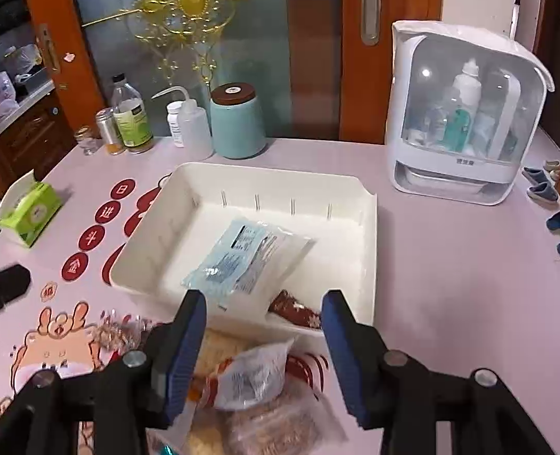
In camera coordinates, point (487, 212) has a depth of 0.510 meters.
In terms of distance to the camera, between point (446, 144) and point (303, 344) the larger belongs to point (446, 144).
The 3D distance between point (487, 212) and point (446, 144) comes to 0.168 meters.
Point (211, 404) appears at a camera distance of 0.269 meters.
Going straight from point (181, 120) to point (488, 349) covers 0.662 meters.
